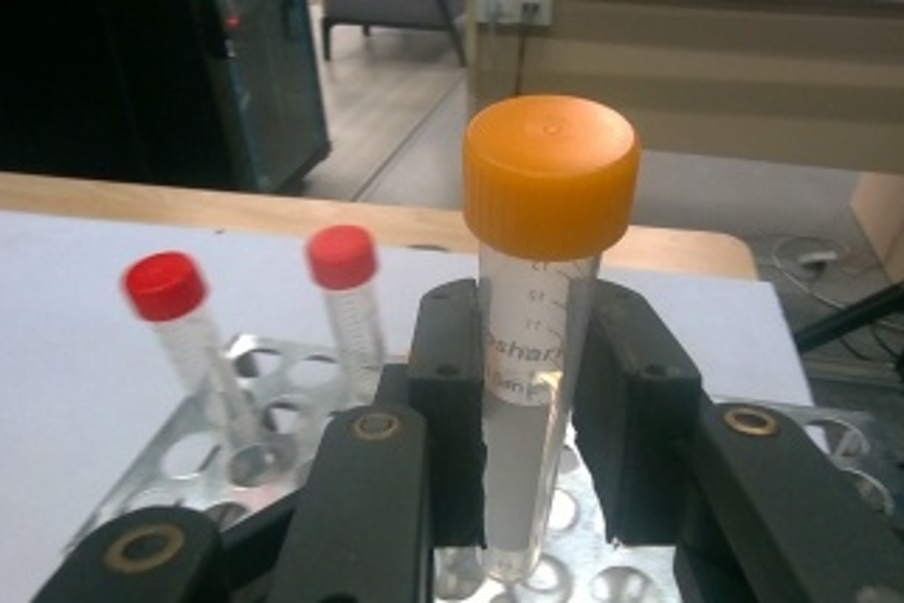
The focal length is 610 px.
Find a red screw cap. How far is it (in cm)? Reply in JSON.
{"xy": [161, 280], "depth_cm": 17.0}
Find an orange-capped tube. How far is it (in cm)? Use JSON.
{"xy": [547, 145], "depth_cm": 6.6}
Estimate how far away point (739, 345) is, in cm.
35.4
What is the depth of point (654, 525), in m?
0.09
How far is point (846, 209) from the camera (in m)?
1.96
